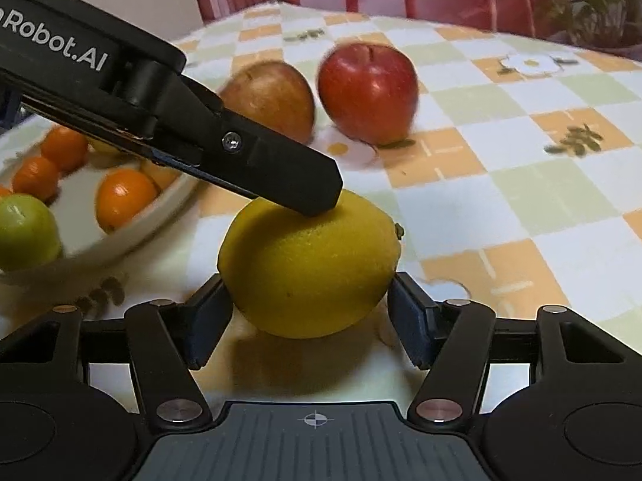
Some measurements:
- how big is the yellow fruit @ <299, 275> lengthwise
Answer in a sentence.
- My estimate is 0.055 metres.
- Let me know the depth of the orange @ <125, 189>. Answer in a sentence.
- It's about 0.222 metres away.
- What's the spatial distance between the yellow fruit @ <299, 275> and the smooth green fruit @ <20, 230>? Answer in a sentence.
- My estimate is 0.173 metres.
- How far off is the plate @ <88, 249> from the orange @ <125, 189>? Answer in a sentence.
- I get 0.040 metres.
